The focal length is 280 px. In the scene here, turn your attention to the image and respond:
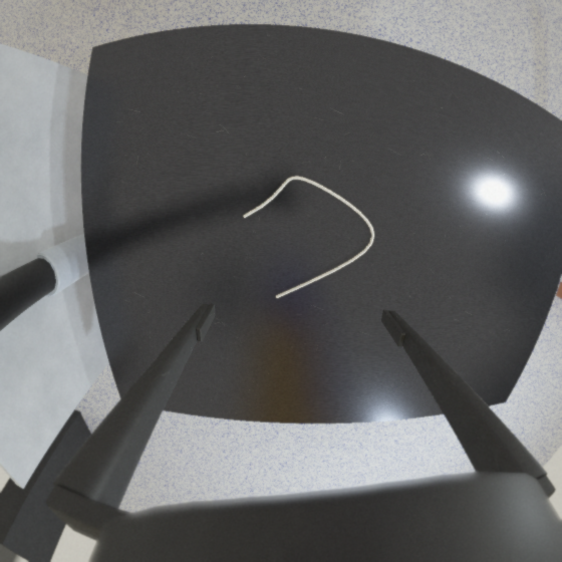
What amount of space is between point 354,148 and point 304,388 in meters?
0.434

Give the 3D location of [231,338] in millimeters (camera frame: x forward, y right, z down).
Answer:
(482, -86, 100)

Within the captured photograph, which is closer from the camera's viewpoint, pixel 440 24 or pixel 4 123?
pixel 4 123

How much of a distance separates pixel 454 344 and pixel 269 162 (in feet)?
1.603

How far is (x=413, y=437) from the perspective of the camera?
68.98 inches

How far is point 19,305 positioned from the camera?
310mm

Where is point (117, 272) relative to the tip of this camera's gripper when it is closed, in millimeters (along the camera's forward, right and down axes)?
(298, -291, -31)

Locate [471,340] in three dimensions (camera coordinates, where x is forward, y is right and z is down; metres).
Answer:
(0.495, 0.398, 0.125)

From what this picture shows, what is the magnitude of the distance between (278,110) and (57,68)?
0.472 metres

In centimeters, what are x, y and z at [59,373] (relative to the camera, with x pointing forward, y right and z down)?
(46.8, -48.3, 20.3)

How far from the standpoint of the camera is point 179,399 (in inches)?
21.24

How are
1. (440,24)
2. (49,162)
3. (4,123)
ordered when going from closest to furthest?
(4,123), (49,162), (440,24)

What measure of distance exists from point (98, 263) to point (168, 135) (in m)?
0.249

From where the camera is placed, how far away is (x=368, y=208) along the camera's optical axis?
1.323 ft

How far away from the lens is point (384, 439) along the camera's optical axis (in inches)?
68.42

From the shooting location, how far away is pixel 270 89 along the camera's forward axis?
0.340 metres

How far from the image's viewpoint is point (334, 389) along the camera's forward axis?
528mm

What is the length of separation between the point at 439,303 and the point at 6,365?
2.572 ft

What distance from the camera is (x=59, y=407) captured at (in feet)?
1.477

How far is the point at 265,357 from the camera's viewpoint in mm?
497

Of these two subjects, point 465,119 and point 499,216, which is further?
point 499,216

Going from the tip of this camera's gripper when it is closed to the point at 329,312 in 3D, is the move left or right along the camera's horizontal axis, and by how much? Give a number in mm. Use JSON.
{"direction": "right", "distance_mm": 71}

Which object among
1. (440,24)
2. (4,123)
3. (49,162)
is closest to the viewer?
(4,123)

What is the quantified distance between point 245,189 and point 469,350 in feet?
1.788

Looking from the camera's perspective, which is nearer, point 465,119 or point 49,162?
point 465,119

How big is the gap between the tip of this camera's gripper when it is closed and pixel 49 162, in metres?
0.584
